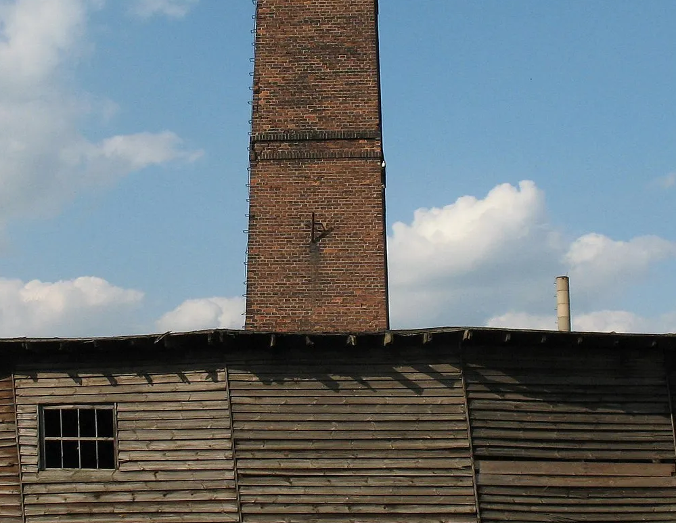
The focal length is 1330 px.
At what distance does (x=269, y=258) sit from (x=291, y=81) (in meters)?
3.32

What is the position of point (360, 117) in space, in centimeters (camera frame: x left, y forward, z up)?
(-40, 2379, 259)

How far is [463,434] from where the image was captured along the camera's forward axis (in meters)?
18.7

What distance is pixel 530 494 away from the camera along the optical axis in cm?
1878

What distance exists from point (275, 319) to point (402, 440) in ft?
15.9

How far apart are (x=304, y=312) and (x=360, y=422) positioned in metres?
4.47

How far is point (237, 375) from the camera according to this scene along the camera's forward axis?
18.9 metres

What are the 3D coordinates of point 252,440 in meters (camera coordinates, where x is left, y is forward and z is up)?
(1.21, 18.73, -2.51)

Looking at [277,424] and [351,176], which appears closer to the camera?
[277,424]

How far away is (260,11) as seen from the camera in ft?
79.8

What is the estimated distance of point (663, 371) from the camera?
1968 centimetres

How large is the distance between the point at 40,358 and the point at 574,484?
7938mm

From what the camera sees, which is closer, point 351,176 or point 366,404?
point 366,404

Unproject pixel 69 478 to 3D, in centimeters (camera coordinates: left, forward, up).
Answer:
(388, 1924, -312)

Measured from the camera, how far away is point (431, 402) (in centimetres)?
1885

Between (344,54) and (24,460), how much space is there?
9413 mm

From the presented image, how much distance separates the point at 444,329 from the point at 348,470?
239cm

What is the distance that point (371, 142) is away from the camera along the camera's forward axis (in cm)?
2366

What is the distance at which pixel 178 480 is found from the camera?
18.8 meters

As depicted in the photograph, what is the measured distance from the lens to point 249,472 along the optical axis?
734 inches
